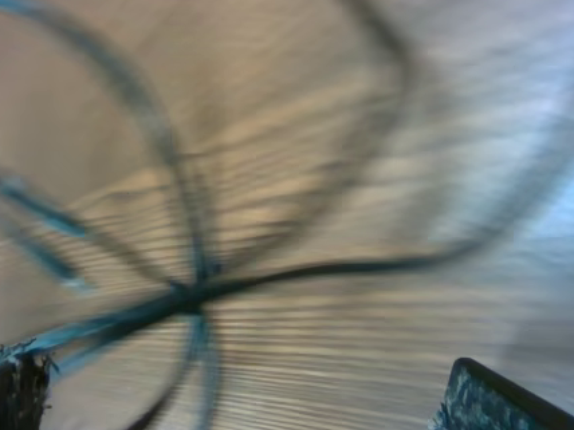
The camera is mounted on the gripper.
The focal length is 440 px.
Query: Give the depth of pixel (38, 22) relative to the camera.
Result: Roughly 298 mm.
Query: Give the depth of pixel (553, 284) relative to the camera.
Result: Roughly 126 mm.
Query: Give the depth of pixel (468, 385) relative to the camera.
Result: Roughly 86 mm.
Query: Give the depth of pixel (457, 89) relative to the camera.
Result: Roughly 137 mm.
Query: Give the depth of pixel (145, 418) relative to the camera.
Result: Roughly 245 mm.
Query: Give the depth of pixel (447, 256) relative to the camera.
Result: Roughly 142 mm.
